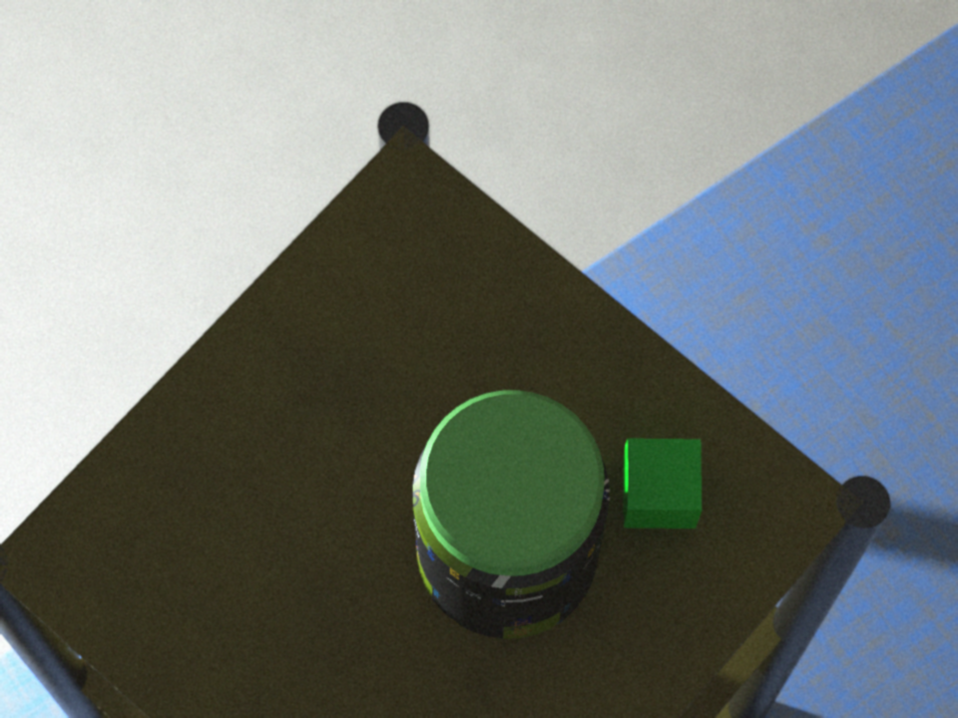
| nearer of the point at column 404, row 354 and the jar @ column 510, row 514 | jar @ column 510, row 514 |
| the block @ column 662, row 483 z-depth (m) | 0.940 |
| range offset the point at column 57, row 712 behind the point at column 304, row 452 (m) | 0.400 |
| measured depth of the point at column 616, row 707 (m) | 0.942 |
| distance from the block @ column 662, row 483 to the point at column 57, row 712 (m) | 0.537 |
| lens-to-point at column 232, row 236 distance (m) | 2.130 |
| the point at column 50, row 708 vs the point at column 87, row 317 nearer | point at column 50, row 708 |
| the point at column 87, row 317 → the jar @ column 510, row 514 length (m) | 1.298 |
